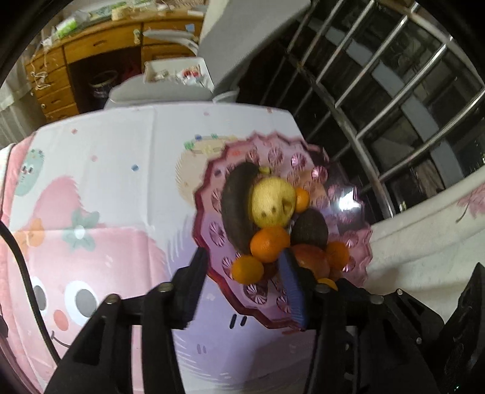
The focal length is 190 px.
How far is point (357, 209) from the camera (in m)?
0.273
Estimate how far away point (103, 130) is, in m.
0.265
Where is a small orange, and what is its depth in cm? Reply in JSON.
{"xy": [248, 268], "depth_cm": 18.3}
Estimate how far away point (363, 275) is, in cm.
21.9
